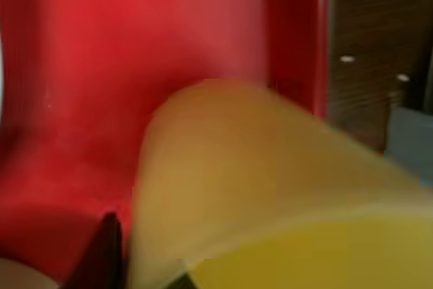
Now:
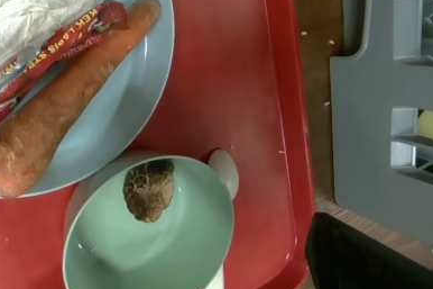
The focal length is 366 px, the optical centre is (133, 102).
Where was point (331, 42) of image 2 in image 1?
[402, 77]
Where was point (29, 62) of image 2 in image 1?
out of view
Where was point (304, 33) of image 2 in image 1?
[348, 59]
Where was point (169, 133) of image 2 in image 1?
[44, 224]
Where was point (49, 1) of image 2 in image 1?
out of view
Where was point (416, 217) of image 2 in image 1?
out of view
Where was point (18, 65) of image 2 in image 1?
out of view
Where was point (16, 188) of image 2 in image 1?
out of view
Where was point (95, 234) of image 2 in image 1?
out of view
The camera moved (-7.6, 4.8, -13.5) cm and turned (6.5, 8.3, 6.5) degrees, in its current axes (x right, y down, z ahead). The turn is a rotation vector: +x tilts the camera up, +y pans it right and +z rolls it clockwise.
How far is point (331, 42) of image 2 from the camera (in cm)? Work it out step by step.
Match in image 1: (402, 77)
Lens distortion: small
With the camera's turn undone = (402, 77) rotated by (-6.5, -8.3, -6.5) degrees = (325, 94)
Disparity in y = 94 − 42 = 52 px
Pixels from centre = 94 − 102 = -8 px
Depth = (focal length × move down − pixels from centre × move ahead) / disparity = (366 × 4.8 − (-8) × (-13.5)) / 52 = (1756.8 − 108) / 52 = 1648.8 / 52 = 31.7 cm
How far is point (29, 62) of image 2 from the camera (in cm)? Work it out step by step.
Match in image 1: out of view, so can't triangulate
Estimated depth ≈ 16.3 cm
